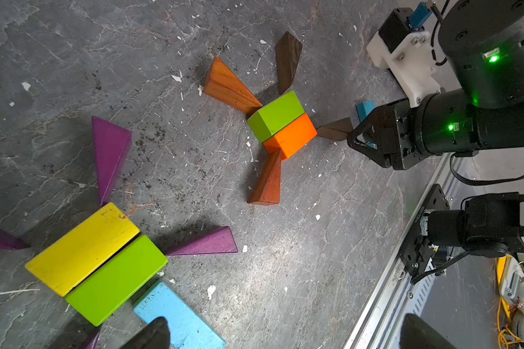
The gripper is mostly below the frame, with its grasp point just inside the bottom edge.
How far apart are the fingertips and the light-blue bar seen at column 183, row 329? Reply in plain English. Around 15.2cm, I'd say.
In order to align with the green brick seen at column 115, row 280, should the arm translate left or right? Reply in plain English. Left!
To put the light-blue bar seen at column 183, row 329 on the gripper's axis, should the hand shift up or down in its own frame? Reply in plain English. In the gripper's own frame, the vertical direction toward the light-blue bar seen at column 183, row 329 is down.
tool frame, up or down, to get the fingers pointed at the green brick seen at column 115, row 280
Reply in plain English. In the gripper frame, pointing straight at the green brick seen at column 115, row 280 requires the gripper to move down.
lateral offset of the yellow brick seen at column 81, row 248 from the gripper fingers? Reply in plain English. Close to 14.1cm left.
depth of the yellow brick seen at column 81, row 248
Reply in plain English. The camera is 16.2cm from the yellow brick seen at column 81, row 248.
